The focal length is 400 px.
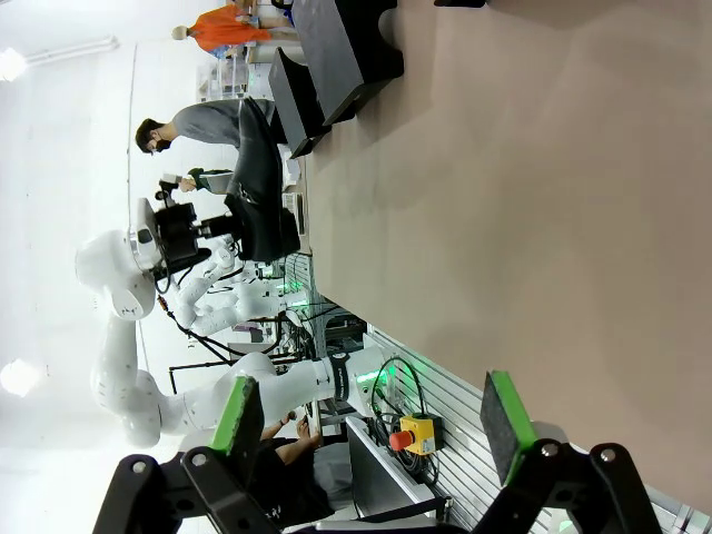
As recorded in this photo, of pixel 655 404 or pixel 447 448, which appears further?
pixel 447 448

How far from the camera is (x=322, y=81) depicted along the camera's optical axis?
625 millimetres

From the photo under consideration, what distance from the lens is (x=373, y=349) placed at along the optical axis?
1.081m

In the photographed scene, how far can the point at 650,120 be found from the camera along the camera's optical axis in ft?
0.613

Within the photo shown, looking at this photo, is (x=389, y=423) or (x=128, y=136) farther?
(x=128, y=136)

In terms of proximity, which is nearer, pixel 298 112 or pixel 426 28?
pixel 426 28

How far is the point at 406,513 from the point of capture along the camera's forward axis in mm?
645

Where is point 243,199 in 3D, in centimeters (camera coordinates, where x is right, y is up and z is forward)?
(-17.7, 11.7, 60.4)

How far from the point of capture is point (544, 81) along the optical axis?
0.270m

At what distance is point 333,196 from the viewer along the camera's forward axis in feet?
3.009

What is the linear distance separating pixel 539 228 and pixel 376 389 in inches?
31.06

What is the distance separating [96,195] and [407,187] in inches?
215.71

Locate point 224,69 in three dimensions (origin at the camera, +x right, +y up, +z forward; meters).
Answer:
(-1.785, 2.763, 4.750)

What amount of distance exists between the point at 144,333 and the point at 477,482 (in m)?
5.156

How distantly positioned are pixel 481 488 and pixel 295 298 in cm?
175.8

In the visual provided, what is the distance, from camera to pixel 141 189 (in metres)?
4.776

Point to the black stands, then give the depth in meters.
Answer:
(335, 57), 0.540 meters

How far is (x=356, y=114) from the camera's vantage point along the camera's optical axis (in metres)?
0.717
